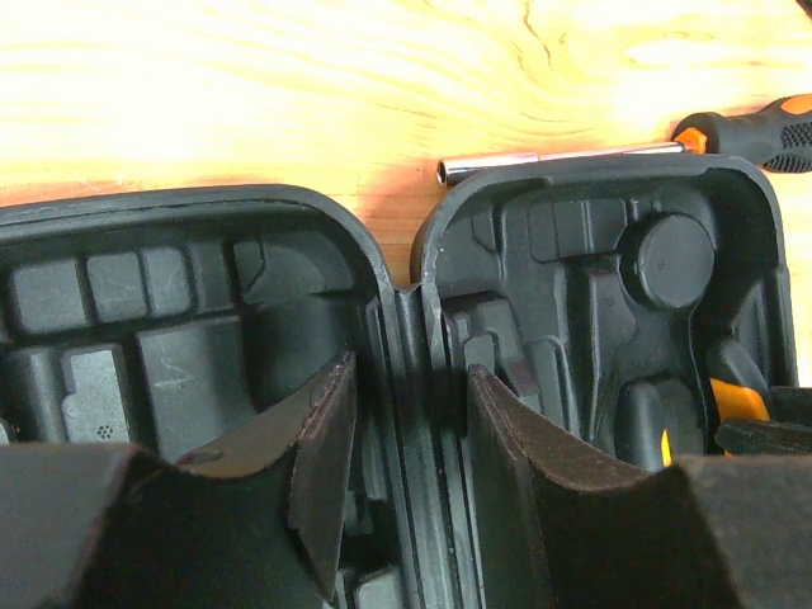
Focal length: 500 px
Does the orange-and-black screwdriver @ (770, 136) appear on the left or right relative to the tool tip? right
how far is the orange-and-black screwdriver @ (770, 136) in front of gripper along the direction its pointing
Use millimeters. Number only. 91
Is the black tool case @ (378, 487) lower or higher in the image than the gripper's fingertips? lower
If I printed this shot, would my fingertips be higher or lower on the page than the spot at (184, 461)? higher
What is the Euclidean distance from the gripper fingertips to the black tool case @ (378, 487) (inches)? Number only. 1.4
